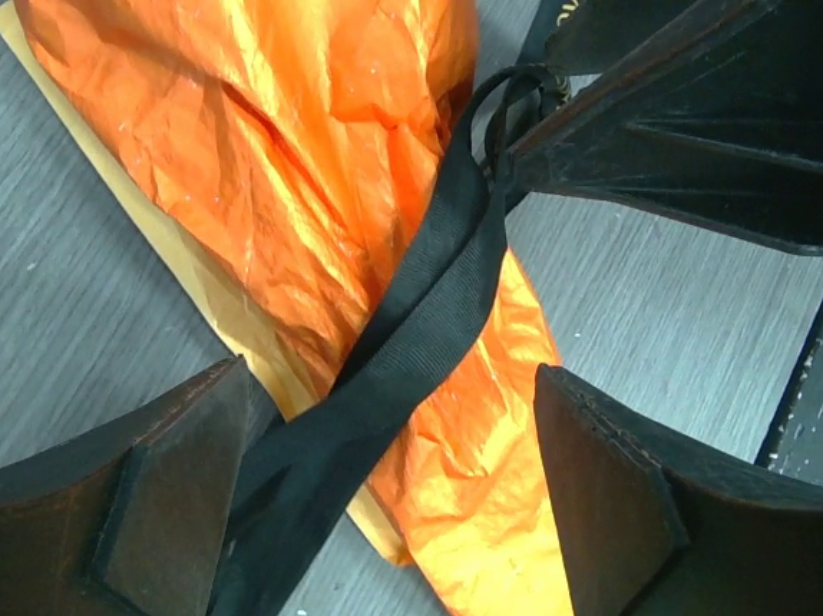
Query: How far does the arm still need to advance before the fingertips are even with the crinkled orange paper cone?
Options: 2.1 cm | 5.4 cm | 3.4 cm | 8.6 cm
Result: 5.4 cm
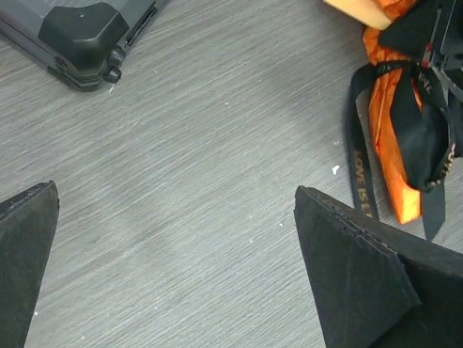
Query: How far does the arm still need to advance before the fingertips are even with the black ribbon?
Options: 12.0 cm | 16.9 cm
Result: 16.9 cm
